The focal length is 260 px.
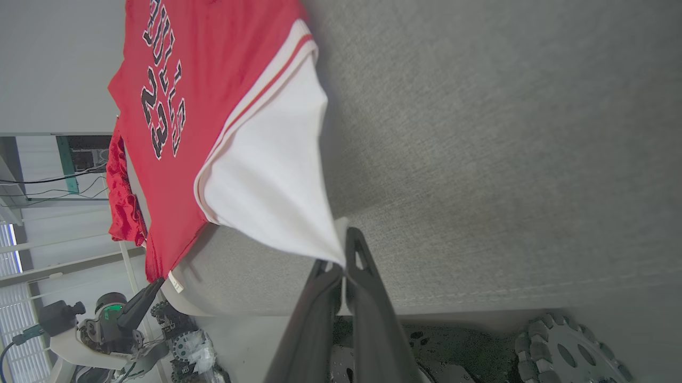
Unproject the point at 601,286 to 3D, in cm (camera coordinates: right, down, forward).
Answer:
(9.2, 2.7, 8.8)

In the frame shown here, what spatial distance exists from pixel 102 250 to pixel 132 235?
2.300 metres

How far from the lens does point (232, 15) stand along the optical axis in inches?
6.34

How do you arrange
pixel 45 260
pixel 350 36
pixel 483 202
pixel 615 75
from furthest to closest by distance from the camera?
pixel 45 260
pixel 350 36
pixel 483 202
pixel 615 75

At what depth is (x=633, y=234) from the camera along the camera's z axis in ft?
0.261

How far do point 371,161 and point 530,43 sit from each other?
79 mm

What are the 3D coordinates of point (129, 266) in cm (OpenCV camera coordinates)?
(-187.1, 49.5, 229.6)

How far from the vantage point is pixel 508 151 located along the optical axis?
98 millimetres

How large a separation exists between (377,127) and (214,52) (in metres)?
0.135

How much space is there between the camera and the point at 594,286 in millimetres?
90

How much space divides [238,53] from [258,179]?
81 mm

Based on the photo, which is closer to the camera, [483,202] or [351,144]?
[483,202]

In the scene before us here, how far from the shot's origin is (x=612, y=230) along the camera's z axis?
0.083 metres

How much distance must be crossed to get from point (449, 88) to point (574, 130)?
0.046 metres

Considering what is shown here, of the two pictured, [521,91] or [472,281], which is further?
[472,281]

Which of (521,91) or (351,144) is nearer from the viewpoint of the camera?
(521,91)

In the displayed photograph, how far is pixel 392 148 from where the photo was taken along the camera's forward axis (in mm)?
131

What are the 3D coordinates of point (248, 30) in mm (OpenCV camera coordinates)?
(-54, -107, 153)

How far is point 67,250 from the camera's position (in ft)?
6.580

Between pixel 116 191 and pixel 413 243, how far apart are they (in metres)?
0.617

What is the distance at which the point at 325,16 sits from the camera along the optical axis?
0.138m

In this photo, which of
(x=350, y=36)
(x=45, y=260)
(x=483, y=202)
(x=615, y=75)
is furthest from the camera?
(x=45, y=260)

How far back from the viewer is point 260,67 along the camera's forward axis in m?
0.154
